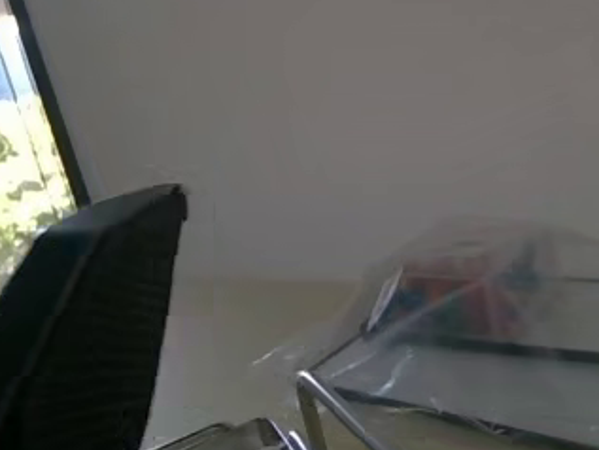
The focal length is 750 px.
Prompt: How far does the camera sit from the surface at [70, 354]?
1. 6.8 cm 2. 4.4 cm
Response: 1

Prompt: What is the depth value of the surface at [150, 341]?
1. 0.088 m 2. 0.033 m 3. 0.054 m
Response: 1

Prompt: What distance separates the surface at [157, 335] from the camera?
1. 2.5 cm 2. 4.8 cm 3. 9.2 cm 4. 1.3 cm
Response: 3

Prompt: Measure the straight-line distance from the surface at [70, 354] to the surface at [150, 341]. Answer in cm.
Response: 2.0 cm.

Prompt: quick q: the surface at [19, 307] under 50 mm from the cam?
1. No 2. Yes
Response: 1

